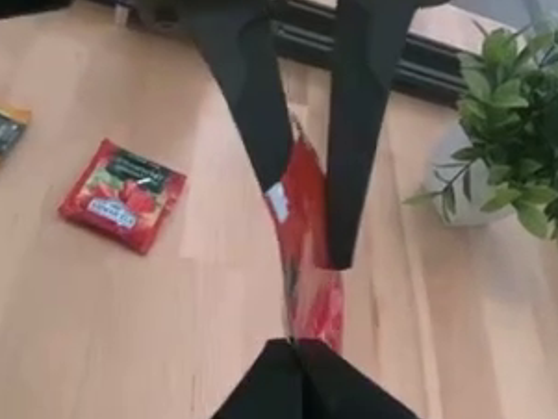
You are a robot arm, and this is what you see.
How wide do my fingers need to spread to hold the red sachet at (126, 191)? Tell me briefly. In reality, the red sachet at (126, 191) is 2.5 in wide.
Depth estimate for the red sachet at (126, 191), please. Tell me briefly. Along the camera's viewing axis, the red sachet at (126, 191) is 16.4 in out.
